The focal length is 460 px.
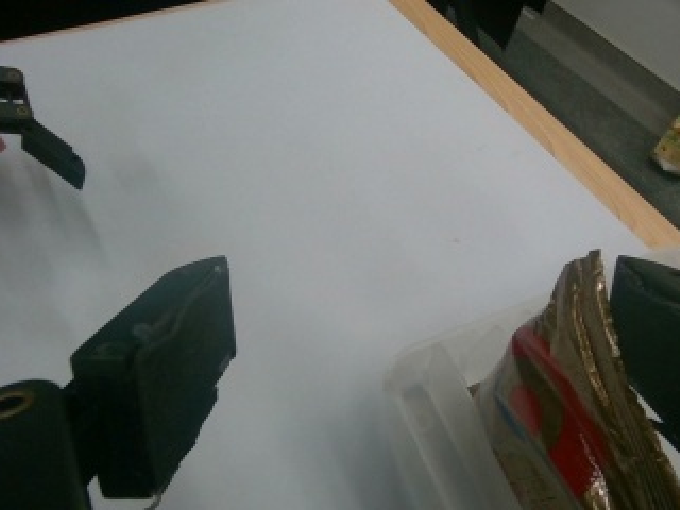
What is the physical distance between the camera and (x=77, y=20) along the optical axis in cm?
47.5

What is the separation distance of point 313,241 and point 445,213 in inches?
3.97

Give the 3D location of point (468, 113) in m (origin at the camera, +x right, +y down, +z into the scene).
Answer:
(0.114, -0.125, 0.400)

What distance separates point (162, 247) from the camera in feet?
1.050

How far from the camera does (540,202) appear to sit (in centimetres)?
35.0

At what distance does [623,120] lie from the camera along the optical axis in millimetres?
1324

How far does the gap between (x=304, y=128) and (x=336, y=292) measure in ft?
0.502

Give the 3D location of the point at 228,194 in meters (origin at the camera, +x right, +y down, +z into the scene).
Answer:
(-0.081, -0.044, 0.345)

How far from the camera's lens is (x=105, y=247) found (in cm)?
31.9

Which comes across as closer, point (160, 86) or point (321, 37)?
point (160, 86)

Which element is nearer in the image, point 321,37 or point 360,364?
point 360,364

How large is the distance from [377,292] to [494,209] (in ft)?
0.386

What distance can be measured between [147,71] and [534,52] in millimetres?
1436

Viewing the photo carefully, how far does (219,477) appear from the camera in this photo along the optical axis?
9.65 inches

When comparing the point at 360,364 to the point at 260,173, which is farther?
the point at 260,173

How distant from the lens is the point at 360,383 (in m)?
0.272

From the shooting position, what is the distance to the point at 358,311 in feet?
0.973
